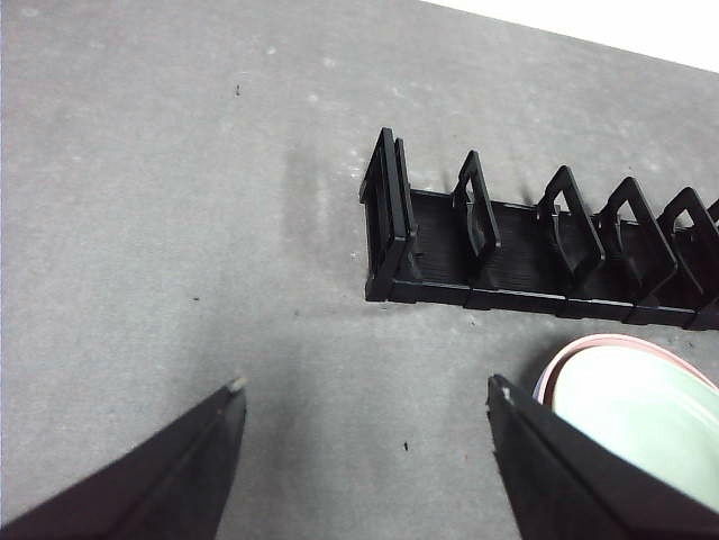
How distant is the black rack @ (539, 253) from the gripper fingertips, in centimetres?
My estimate: 37.9 centimetres.
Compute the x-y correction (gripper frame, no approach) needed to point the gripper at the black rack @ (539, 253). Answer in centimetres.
The gripper should go 15.5 centimetres to the right and 7.8 centimetres down.
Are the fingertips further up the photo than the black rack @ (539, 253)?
No.
